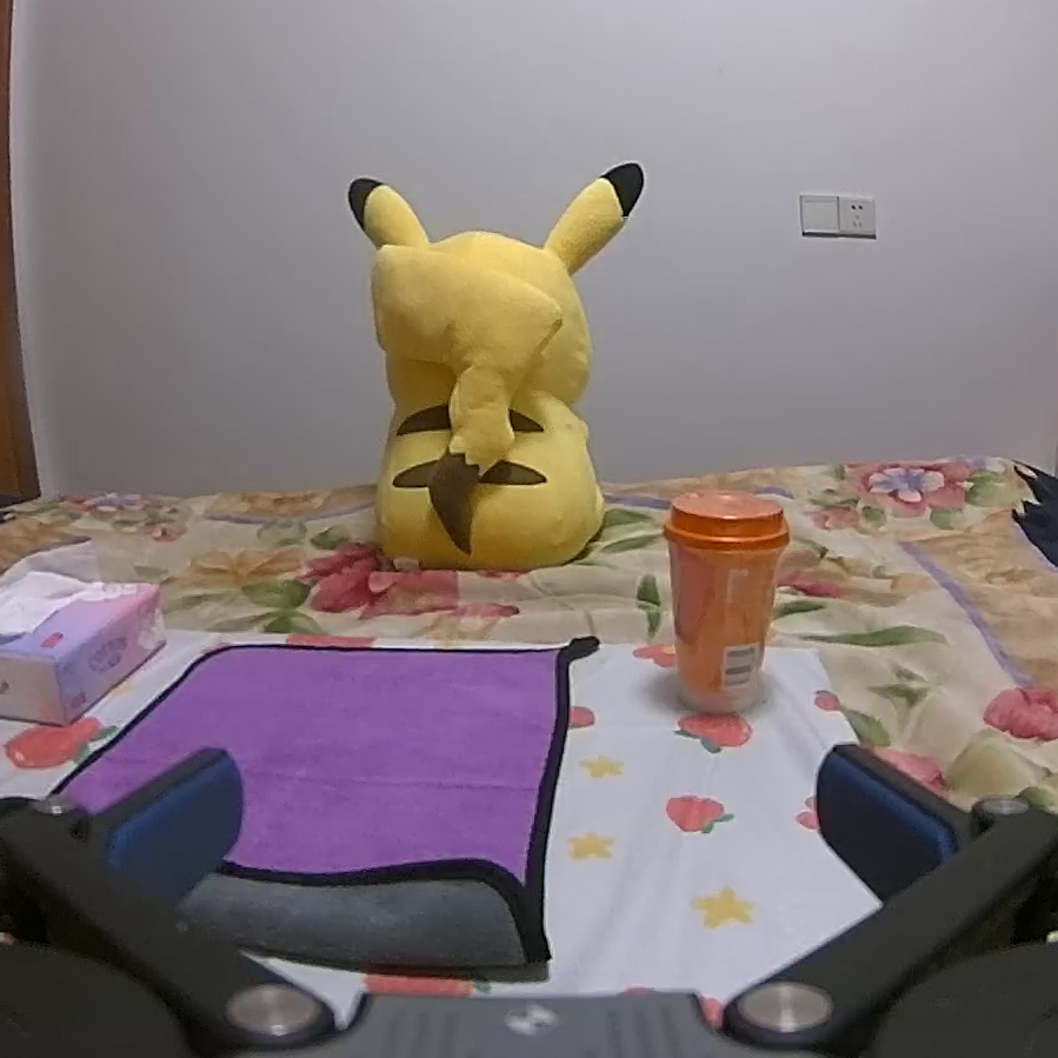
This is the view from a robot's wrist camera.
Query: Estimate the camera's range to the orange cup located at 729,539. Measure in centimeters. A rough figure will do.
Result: 52cm or so.
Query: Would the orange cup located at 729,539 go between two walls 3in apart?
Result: Yes.
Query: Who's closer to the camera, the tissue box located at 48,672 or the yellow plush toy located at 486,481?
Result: Should be the tissue box.
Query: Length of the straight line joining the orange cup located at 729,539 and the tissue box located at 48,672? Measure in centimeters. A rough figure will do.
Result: About 46cm, straight-line.
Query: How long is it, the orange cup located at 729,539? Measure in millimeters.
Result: Estimated 143mm.
